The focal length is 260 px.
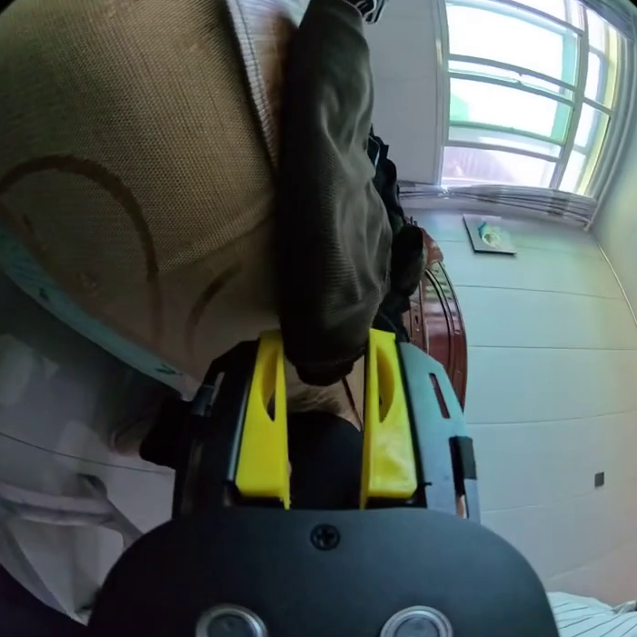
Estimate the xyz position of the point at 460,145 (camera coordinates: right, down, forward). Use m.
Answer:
(1.652, -2.083, 2.382)

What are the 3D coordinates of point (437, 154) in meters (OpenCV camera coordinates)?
(1.367, -1.938, 2.477)

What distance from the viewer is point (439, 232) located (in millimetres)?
2925

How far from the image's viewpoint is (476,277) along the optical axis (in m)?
2.48

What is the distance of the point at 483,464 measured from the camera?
1.58 m

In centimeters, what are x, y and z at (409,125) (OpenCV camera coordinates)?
(95.7, -210.0, 223.4)

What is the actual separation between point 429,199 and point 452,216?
38.7 cm

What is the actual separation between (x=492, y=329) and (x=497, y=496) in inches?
59.82

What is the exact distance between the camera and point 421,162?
260.1 cm

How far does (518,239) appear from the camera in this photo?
260.5cm

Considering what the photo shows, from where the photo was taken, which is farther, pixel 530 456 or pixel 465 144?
pixel 465 144

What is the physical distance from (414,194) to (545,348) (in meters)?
2.35

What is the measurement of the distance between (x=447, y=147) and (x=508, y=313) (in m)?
2.03

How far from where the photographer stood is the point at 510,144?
2171mm

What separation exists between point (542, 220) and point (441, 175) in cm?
169.7

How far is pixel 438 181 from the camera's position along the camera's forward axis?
2.78 m

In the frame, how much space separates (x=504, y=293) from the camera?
90.39 inches

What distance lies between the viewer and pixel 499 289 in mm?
2330

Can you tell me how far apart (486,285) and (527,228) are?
1.37m
